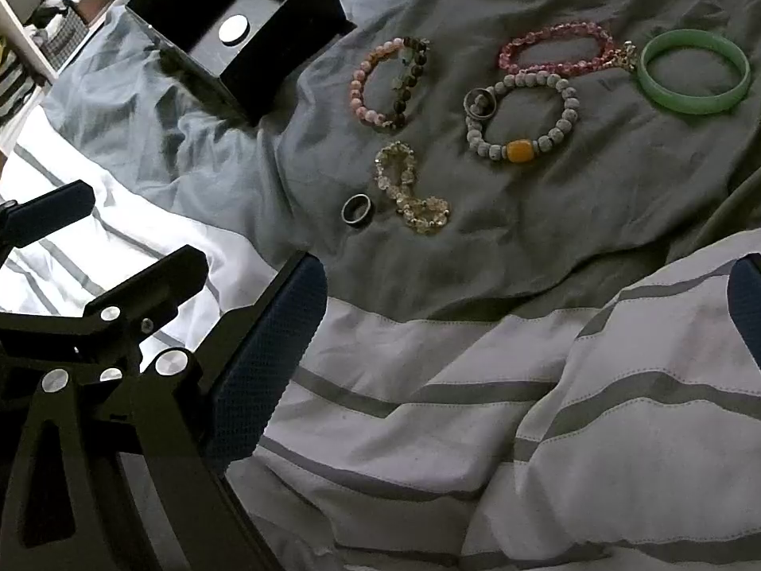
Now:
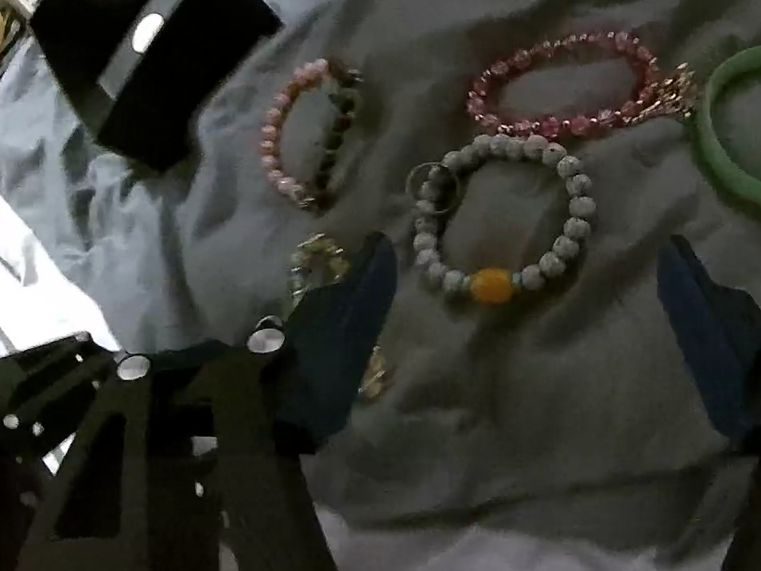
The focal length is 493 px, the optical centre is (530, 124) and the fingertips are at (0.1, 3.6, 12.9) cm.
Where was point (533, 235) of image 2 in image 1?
[542, 123]
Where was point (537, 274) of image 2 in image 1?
[548, 140]
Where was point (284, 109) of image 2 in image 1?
[367, 71]
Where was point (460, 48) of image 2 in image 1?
[494, 28]
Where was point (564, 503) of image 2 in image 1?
[572, 282]
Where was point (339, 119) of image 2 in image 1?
[416, 69]
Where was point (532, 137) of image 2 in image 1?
[540, 72]
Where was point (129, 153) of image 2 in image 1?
[236, 99]
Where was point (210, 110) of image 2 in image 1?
[307, 71]
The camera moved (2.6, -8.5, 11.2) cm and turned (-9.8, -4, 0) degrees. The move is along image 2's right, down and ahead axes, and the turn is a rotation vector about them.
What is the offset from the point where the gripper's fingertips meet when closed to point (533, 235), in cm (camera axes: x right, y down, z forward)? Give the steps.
Match in image 1: (542, 123)
Lens distortion: small
With the camera's turn undone = (542, 123) rotated by (9.8, 4, 0) degrees = (577, 38)
Shift in y = 38 - 235 = -197 px
Pixels from centre = 38 - 124 = -86 px
Depth = (focal length * move down - pixels from centre * move ahead) / shift = (493 * (-8.5) - (-86) * 11.2) / (-197) = (-4190.5 - (-963.2)) / (-197) = -3227.3 / (-197) = 16.4 cm
Right of the camera = (x - centre x) * depth / focal length = (533 - 530) * 16.4 / 493 = 0.1 cm
Down from the camera = (y - centre y) * depth / focal length = (235 - 124) * 16.4 / 493 = 3.7 cm
Offset = (right, down, depth) - fingertips = (0.1, 3.7, 16.4) - (0.1, 3.6, 12.9) = (0.0, 0.1, 3.5) cm
If I closed now, would that point be between the fingertips? no
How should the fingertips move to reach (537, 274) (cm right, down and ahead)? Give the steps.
Match in image 1: (548, 140)
Lens distortion: small
With the camera's turn undone = (548, 140) rotated by (9.8, 4, 0) degrees = (583, 55)
Shift in y = 55 - 274 = -219 px
Pixels from centre = 55 - 124 = -69 px
Depth = (focal length * move down - pixels from centre * move ahead) / shift = (493 * (-8.5) - (-69) * 11.2) / (-219) = (-4190.5 - (-772.8)) / (-219) = -3417.7 / (-219) = 15.6 cm
Right of the camera ≈ 0.3 cm
Down from the camera ≈ 4.9 cm
Offset = (right, down, depth) - fingertips = (0.3, 4.9, 15.6) - (0.1, 3.6, 12.9) = (0.2, 1.3, 2.7) cm
If I closed now, would that point be between the fingertips? no
